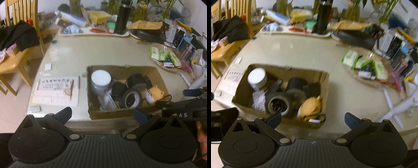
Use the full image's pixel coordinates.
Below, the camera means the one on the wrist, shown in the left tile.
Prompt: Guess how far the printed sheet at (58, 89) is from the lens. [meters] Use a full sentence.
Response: From the lens, the printed sheet at (58, 89) is about 0.291 m away.

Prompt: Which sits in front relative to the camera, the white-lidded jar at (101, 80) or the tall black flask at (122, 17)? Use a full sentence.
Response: Depth-wise, of the white-lidded jar at (101, 80) and the tall black flask at (122, 17), the nearer is the white-lidded jar.

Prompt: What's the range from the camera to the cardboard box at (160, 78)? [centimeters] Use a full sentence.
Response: From the lens, the cardboard box at (160, 78) is about 26.7 cm away.

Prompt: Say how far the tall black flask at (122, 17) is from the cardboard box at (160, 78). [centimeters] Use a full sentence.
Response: The straight-line distance between the tall black flask at (122, 17) and the cardboard box at (160, 78) is 39.3 cm.

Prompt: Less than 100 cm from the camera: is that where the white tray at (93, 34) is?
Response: Yes

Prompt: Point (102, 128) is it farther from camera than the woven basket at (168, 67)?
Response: No

